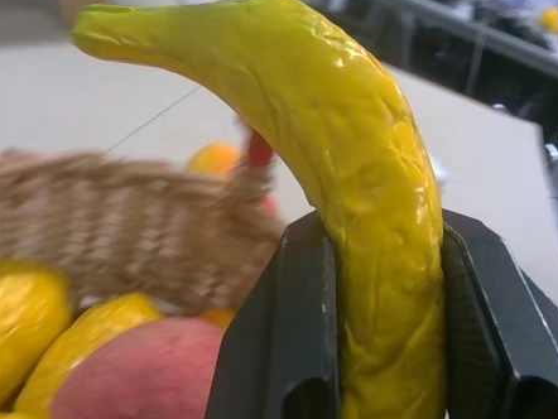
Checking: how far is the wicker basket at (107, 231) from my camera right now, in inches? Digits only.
10.0
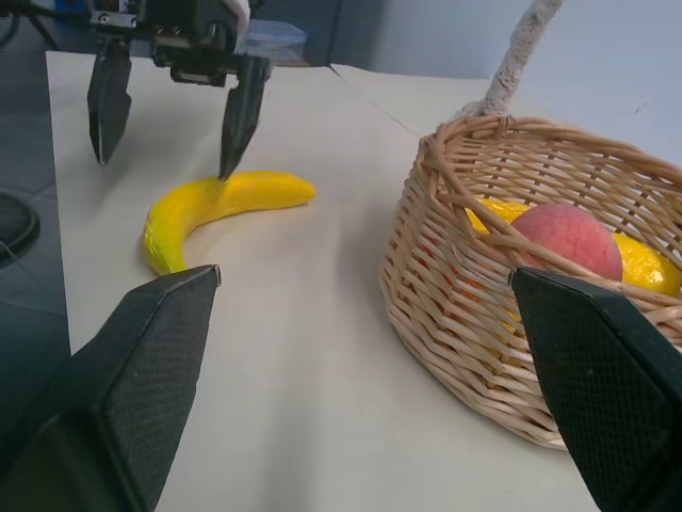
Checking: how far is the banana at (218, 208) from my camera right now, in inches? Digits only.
11.3
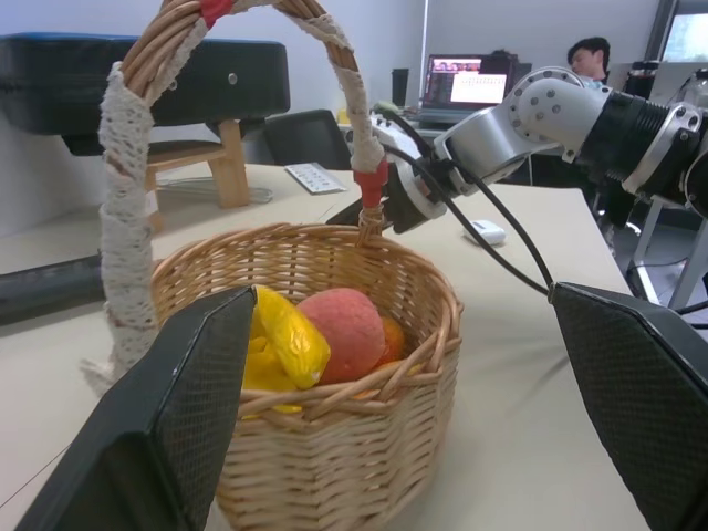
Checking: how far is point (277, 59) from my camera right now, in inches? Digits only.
26.9
